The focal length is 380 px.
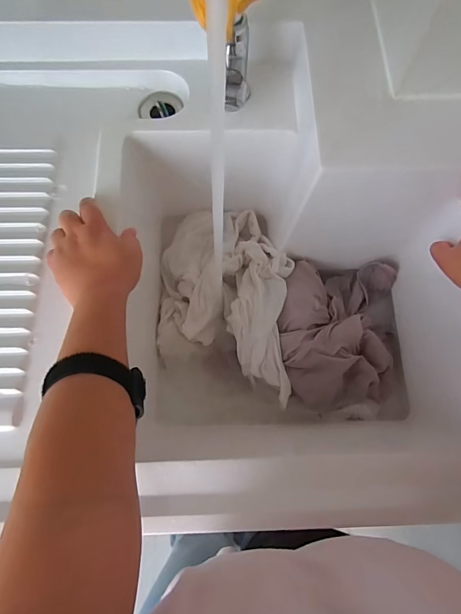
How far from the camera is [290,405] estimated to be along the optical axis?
1.827ft

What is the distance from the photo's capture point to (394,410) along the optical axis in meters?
0.559

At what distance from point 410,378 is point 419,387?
0.78 inches

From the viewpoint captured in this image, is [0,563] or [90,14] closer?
[0,563]

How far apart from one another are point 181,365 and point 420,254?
384 millimetres

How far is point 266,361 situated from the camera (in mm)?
521

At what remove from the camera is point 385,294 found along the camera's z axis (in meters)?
0.617

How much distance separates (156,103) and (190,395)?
16.36 inches

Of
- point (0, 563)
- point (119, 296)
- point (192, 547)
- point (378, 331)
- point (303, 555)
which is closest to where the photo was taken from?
point (0, 563)

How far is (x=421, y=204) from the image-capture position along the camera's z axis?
1.752 feet

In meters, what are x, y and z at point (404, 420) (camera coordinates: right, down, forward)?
(0.252, 0.165, 0.554)

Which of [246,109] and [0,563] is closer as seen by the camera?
[0,563]

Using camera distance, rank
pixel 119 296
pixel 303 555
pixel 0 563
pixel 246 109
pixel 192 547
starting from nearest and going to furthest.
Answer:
1. pixel 0 563
2. pixel 303 555
3. pixel 119 296
4. pixel 246 109
5. pixel 192 547

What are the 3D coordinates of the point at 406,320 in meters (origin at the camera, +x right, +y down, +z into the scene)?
(0.267, 0.020, 0.577)

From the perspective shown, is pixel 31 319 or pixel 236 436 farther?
pixel 236 436

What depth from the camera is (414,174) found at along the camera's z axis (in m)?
0.531

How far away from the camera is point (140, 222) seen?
563mm

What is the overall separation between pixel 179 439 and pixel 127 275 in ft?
0.922

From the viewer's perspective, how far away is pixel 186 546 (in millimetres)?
685

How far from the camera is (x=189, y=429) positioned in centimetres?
56.3

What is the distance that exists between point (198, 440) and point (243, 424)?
0.071 meters

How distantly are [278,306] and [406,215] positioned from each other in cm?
23.1

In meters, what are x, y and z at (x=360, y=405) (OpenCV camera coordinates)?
(0.191, 0.144, 0.560)
